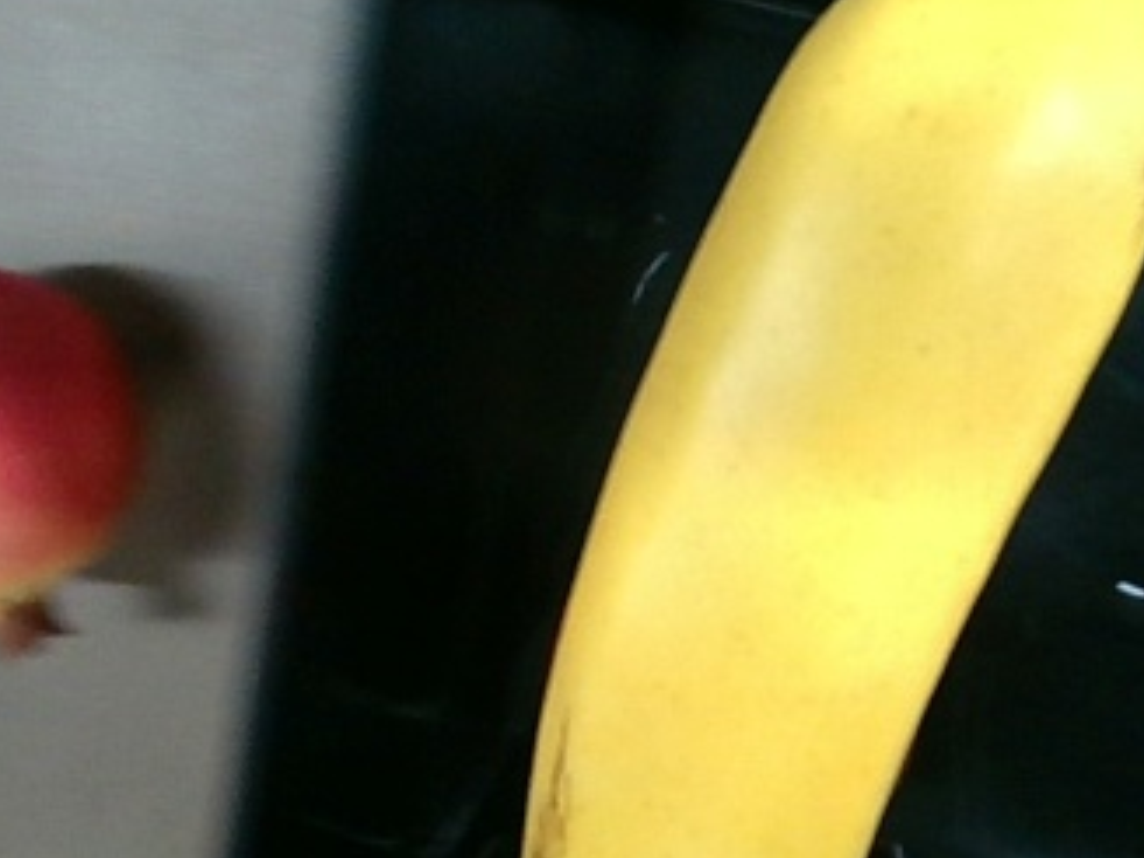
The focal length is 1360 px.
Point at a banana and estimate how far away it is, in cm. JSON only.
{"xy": [921, 253], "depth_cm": 10.9}
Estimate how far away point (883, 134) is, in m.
0.11
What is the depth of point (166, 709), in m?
0.34
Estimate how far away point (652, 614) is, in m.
0.12
